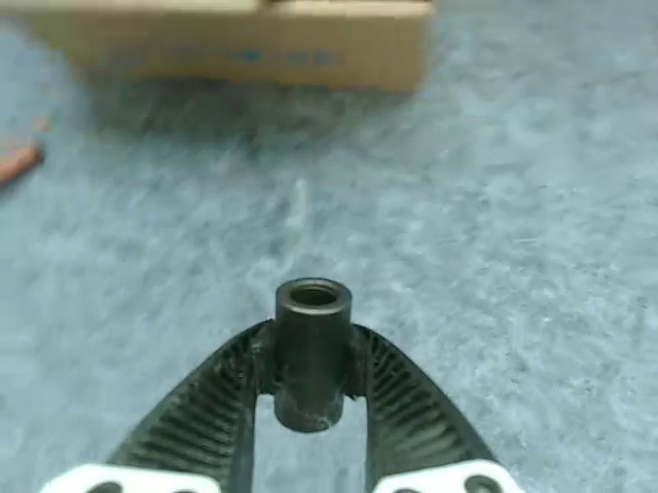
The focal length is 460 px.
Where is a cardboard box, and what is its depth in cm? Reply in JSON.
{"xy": [334, 43], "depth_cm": 15.6}
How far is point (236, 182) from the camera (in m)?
0.191
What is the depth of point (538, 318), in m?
0.173
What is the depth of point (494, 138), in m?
0.182
